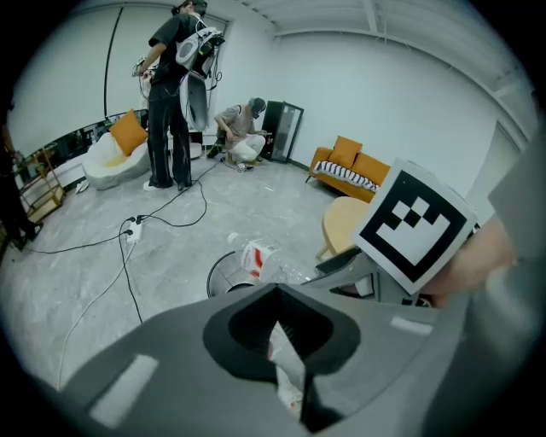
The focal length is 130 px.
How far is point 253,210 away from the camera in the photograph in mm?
1026

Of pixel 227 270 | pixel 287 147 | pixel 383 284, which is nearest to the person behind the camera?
pixel 383 284

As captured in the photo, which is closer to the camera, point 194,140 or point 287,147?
point 194,140

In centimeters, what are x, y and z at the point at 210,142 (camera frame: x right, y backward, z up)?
(-125.3, -208.1, 149.5)

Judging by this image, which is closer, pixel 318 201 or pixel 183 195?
pixel 183 195

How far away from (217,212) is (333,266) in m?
0.895

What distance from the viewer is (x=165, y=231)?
65.6cm

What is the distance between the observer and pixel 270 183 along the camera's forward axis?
1505mm

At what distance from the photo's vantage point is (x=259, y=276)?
0.197 meters

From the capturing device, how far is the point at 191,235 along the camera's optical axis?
699 millimetres

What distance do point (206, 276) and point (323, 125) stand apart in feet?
8.174

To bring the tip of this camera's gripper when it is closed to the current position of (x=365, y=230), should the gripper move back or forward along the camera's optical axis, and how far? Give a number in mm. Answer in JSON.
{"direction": "back", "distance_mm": 33}

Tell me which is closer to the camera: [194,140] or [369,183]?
[369,183]

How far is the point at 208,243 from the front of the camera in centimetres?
69.3

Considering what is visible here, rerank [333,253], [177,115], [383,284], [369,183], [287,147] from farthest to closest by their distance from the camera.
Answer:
[287,147], [369,183], [177,115], [333,253], [383,284]

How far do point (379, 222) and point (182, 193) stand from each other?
51.02 inches

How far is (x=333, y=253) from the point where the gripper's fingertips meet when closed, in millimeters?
187

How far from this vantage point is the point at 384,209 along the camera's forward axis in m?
0.068

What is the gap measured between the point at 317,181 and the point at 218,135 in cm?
163.6

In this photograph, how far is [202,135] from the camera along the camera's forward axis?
190.1cm

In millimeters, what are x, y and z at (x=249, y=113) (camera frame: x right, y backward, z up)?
(-332, -1326, 1333)

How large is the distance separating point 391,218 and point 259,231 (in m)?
0.825

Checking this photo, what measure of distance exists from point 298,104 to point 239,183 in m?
1.949

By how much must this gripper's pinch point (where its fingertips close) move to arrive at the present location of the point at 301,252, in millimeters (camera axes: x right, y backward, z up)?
(157, -705, -154)

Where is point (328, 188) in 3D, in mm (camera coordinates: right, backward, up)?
(806, -1893, 502)

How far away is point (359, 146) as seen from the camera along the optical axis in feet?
5.059

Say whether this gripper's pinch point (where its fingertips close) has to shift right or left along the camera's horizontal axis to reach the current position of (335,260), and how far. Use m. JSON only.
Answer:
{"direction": "right", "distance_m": 0.085}
